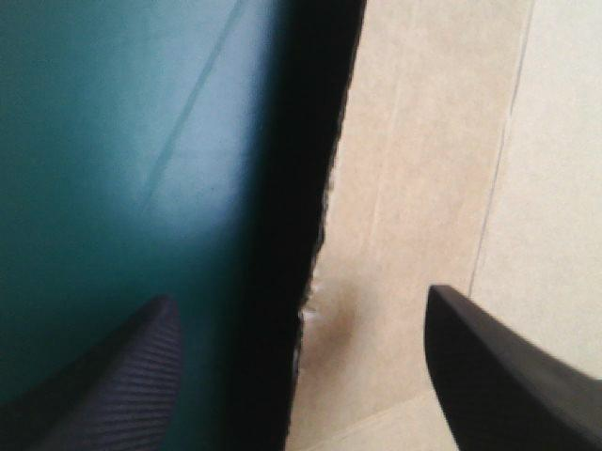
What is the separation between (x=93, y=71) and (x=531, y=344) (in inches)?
4.98

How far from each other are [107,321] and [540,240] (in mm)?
180

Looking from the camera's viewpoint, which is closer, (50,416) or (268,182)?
(50,416)

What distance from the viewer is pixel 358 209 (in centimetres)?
13.4

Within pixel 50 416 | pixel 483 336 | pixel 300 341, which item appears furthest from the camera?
pixel 300 341

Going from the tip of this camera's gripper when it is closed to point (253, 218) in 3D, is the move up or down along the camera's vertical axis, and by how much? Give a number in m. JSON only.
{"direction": "up", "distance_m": 0.026}

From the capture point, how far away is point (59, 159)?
0.131m

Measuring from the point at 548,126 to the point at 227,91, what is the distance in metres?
0.143

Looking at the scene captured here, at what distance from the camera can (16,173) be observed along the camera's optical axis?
5.00 inches

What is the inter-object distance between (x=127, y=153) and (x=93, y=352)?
66 mm

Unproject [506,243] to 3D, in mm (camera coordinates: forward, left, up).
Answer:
(201, -90, -18)

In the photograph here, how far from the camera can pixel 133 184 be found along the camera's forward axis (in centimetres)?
13.9

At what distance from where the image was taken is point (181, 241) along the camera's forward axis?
146mm

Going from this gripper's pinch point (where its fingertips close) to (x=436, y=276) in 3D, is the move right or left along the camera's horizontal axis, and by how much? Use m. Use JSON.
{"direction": "right", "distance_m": 0.050}

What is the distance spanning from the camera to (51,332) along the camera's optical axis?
0.134 m

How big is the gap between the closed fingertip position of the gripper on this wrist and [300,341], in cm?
0.7

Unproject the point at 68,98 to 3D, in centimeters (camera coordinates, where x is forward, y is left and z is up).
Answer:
(12.9, 6.3, 2.9)

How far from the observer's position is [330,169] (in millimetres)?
125

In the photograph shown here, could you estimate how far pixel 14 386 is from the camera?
0.130m

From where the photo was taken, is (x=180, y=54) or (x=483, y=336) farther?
(x=180, y=54)

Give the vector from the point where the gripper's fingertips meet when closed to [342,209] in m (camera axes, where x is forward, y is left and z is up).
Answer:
(0.008, -0.011, 0.030)

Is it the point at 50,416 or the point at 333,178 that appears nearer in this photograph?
the point at 50,416

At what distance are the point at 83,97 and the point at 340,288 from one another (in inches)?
3.55

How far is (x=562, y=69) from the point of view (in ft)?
0.665

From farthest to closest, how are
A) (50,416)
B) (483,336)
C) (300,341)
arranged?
(300,341), (483,336), (50,416)

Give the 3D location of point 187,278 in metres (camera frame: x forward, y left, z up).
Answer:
(0.148, 0.035, -0.024)

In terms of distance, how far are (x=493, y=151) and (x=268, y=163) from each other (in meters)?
0.096
